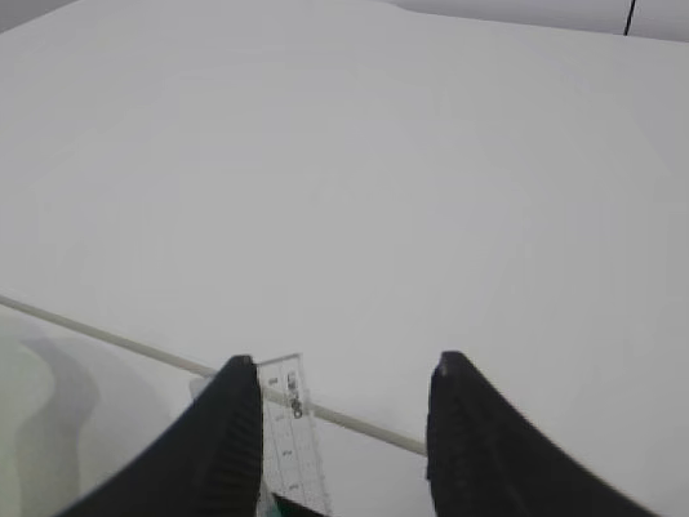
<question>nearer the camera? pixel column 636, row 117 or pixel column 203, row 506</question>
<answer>pixel column 203, row 506</answer>
